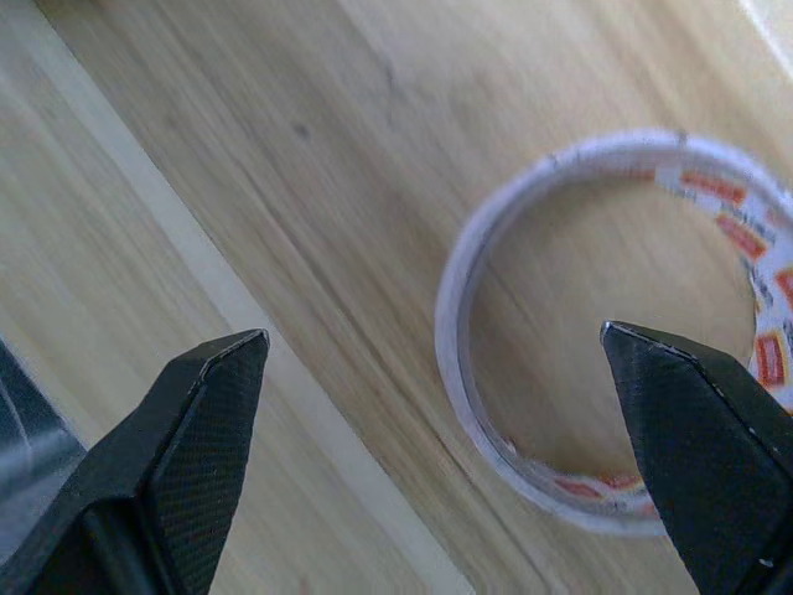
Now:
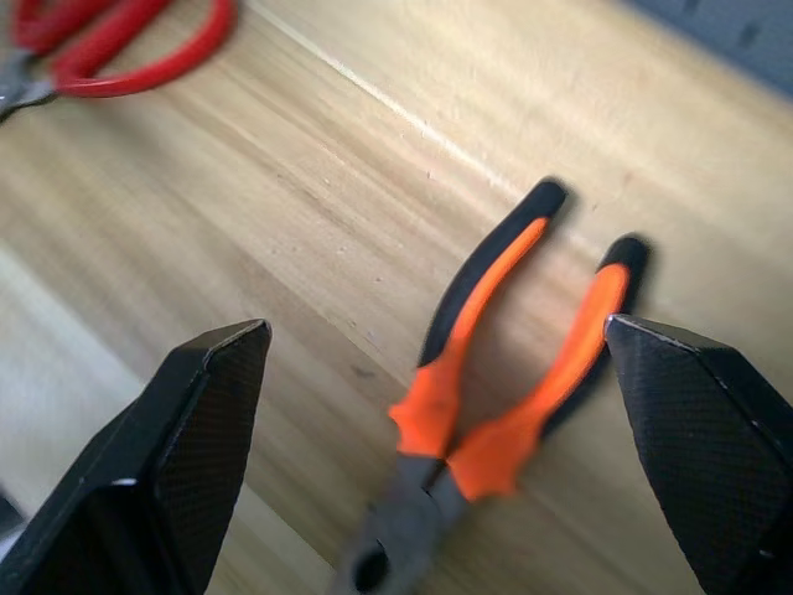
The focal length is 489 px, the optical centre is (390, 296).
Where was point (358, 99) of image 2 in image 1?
out of view
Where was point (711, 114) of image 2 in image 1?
out of view
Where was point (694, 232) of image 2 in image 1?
out of view
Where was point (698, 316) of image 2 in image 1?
out of view
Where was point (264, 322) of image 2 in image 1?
on the gripper
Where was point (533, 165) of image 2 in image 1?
out of view
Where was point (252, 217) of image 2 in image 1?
out of view
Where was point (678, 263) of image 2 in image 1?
out of view
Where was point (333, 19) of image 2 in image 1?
out of view
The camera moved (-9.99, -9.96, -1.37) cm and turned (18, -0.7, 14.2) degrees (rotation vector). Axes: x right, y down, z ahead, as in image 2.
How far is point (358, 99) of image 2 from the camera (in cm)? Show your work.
Match in image 1: out of view, so can't triangulate
Depth ≈ 19.6 cm
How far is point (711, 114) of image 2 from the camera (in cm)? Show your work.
Match in image 1: out of view, so can't triangulate
Depth ≈ 19.1 cm
